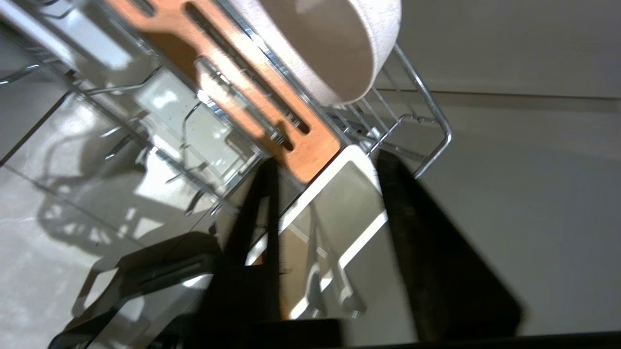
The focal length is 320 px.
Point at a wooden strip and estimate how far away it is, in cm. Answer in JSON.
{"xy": [169, 29], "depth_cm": 18.7}
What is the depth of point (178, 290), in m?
0.588
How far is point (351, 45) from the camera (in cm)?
18.1
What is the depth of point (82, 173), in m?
0.700
